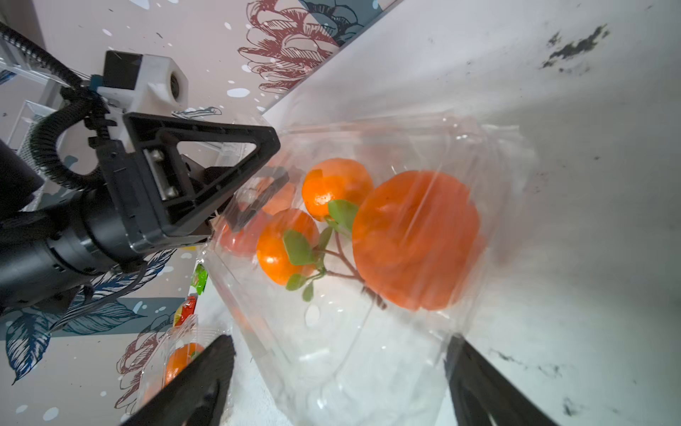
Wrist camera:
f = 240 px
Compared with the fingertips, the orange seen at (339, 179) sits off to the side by 0.1 cm left.
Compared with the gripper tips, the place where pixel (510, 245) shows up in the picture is higher.
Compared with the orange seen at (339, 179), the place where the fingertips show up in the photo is lower.
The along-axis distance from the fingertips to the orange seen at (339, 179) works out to 11.3 cm.
